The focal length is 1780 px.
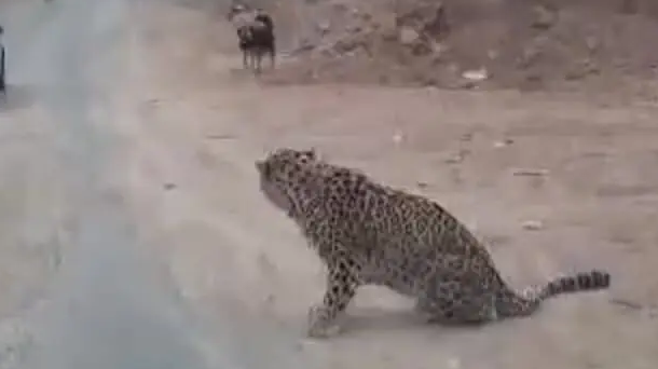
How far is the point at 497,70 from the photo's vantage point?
1058 inches

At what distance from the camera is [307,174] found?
362 inches

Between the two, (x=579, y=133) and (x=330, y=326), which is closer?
(x=330, y=326)

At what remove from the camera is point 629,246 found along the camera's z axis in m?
12.0

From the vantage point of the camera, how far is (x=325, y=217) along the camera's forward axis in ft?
29.7

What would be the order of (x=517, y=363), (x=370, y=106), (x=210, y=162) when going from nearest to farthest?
1. (x=517, y=363)
2. (x=210, y=162)
3. (x=370, y=106)

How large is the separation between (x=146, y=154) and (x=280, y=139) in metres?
1.86

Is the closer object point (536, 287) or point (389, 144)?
point (536, 287)

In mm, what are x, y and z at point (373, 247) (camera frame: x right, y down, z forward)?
(229, 323, 9097)

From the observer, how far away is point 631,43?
87.2 ft

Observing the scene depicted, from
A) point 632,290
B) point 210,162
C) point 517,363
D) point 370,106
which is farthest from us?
point 370,106

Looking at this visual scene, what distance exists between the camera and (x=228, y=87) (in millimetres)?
27315

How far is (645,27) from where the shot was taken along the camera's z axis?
88.5 feet

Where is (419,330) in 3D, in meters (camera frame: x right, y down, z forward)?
(0.47, 0.76, 9.31)

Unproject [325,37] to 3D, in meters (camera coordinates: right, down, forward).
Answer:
(-0.07, -2.68, 32.53)

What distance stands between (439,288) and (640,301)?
1.54 meters

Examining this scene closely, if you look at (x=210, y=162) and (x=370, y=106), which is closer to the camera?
(x=210, y=162)

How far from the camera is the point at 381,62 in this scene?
92.4 feet

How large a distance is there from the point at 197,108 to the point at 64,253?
38.8ft

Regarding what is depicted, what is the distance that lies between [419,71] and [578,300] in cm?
1745

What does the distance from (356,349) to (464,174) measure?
765cm

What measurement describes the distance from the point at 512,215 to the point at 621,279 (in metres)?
2.98

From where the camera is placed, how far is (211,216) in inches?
540
